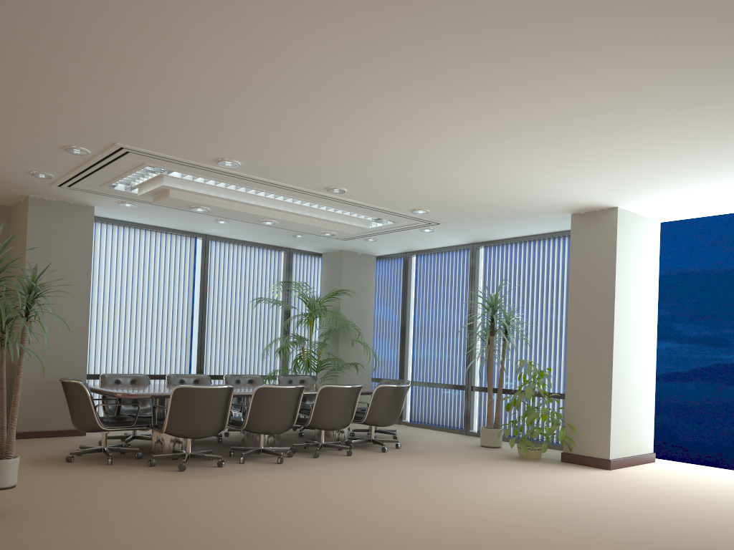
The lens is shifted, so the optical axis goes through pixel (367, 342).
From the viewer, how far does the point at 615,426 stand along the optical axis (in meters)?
7.34

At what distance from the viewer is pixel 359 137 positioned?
5287 millimetres

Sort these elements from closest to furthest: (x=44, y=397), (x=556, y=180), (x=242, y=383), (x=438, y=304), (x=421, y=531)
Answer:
(x=421, y=531) < (x=556, y=180) < (x=44, y=397) < (x=242, y=383) < (x=438, y=304)

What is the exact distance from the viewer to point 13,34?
3743 millimetres

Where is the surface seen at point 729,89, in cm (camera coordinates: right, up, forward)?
(235, 164, 410)

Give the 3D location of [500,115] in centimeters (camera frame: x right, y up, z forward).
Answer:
(99, 169, 470)

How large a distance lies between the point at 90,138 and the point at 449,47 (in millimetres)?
3493

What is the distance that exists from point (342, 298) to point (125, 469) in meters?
5.70

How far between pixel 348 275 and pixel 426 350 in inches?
76.4

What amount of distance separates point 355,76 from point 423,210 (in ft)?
12.3

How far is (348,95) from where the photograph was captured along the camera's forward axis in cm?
444

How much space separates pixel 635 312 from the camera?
7622mm

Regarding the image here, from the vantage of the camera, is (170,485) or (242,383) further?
(242,383)

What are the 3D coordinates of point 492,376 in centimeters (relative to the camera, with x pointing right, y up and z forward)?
(172, -47, 867)

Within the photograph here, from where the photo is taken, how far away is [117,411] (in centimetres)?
735

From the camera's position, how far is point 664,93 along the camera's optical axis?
4.20 metres

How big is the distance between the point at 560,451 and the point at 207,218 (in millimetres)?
5848

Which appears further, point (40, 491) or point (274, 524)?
point (40, 491)

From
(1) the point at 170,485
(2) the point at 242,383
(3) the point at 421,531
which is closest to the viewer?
(3) the point at 421,531

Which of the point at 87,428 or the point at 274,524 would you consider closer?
the point at 274,524

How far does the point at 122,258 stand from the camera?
31.0ft

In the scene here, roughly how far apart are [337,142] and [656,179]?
317 centimetres

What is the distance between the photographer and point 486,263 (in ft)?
32.8
